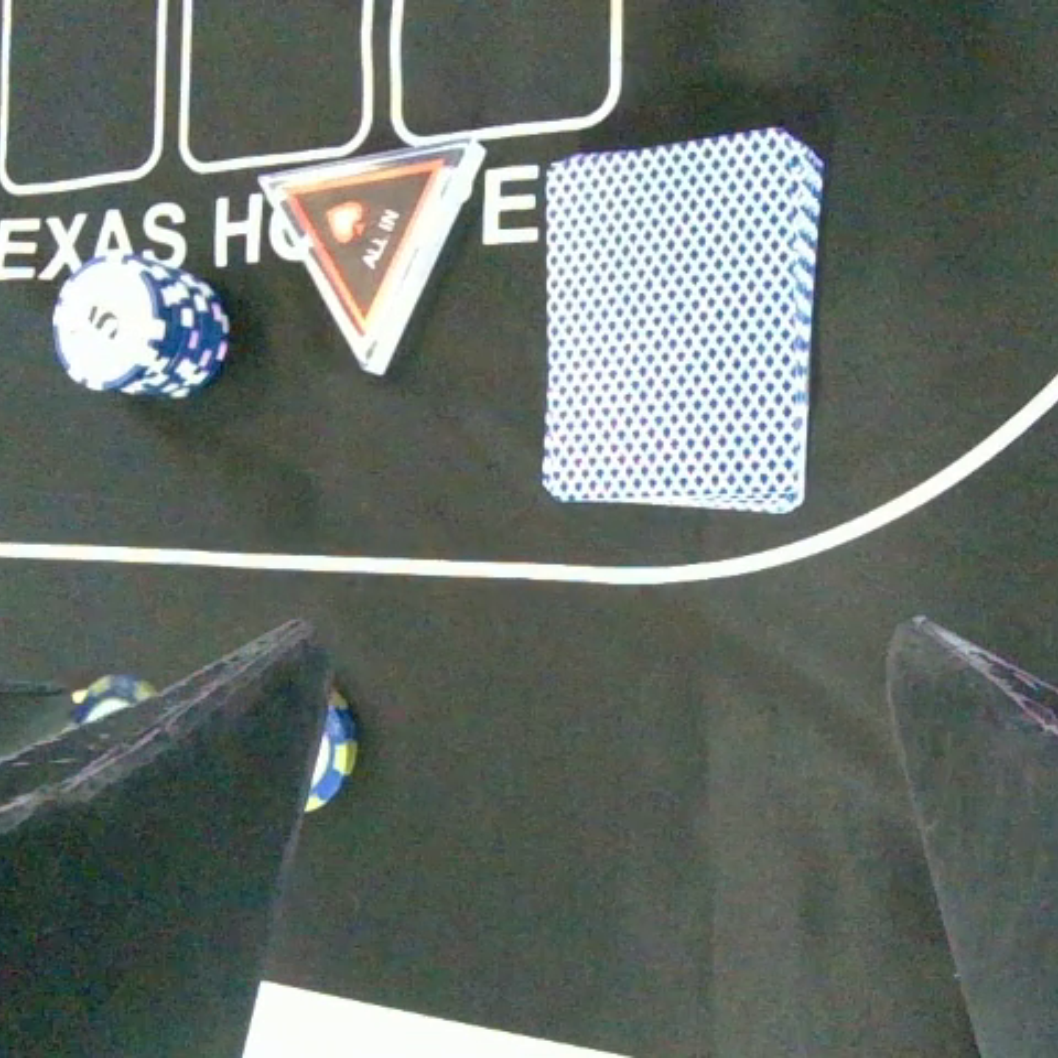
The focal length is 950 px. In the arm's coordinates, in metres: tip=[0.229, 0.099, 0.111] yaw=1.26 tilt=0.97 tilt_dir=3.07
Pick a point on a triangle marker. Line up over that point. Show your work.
Triangle marker: at (369, 210)
Spot straight below the gripper: (741, 613)
Gap right in the picture ≈ -0.103 m
Gap up in the picture ≈ 0.117 m
Picture right, in the arm's axes = (cos(yaw), sin(yaw)) = (cos(1.26), sin(1.26)) = (0.306, 0.952)
Picture up, in the arm's axes = (-sin(yaw), cos(yaw)) = (-0.952, 0.306)
Move = gap right * picture right + gap up * picture up = -0.103 * (0.306, 0.952) + 0.117 * (-0.952, 0.306) = (-0.143, -0.062) m
New position = tip + move = (0.229, 0.099) + (-0.143, -0.062) = (0.086, 0.037) m
Length of the move = sqrt((-0.143)^2 + (-0.062)^2) = 0.156 m
Lined up before the move (within 0.02 m)? 0.156 >= 0.02, so no
